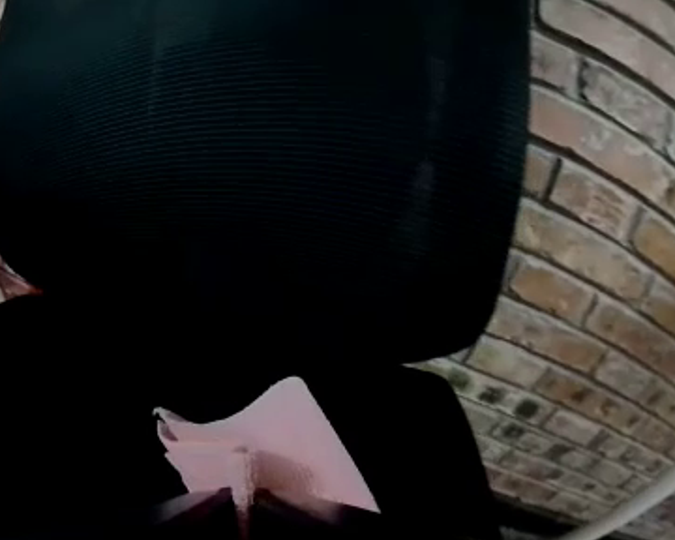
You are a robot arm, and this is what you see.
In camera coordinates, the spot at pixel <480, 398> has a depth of 43.6 centimetres.
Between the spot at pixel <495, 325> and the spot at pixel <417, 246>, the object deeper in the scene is the spot at pixel <495, 325>.
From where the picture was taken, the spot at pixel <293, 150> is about 18.7 centimetres away.
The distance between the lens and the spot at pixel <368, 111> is 18.0 centimetres.
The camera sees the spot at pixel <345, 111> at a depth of 18.1 centimetres.
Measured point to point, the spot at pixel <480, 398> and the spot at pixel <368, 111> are 44.3 centimetres apart.
